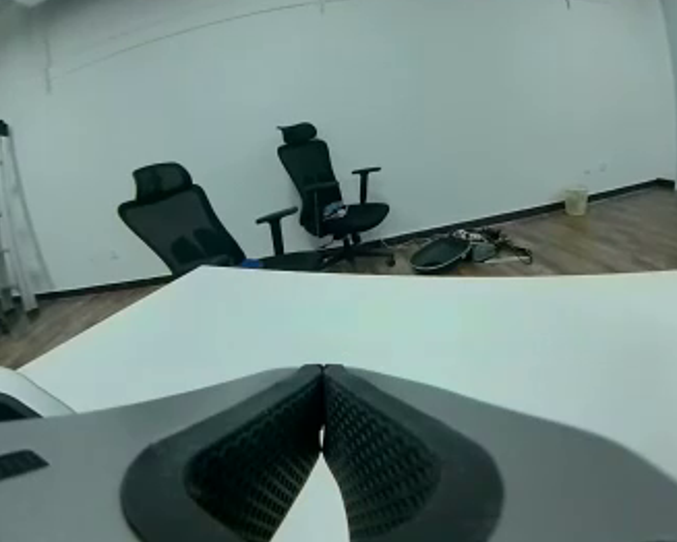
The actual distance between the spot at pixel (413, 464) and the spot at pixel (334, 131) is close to 2.4 m.
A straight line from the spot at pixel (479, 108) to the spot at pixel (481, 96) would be 0.1 m long.
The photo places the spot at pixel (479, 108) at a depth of 2.3 m.
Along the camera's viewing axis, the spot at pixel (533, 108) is 2.3 m out.
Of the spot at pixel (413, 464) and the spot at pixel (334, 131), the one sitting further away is the spot at pixel (334, 131).
